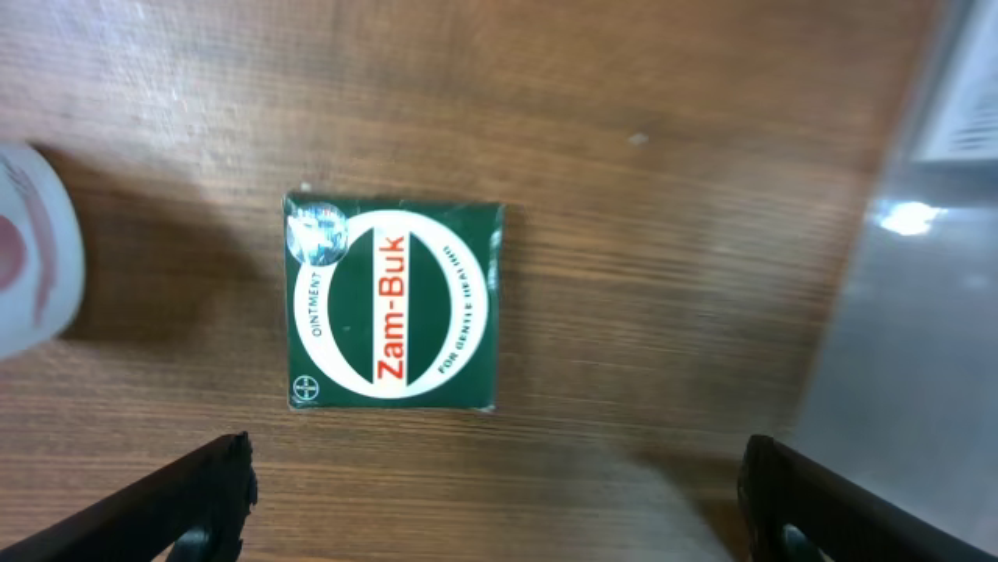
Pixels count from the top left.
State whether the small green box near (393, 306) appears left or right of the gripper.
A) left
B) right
A
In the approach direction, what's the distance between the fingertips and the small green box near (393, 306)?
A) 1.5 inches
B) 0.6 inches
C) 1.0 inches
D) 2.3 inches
D
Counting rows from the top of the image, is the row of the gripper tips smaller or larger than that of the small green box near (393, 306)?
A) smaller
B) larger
B
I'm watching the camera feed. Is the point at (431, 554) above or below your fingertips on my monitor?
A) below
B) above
A
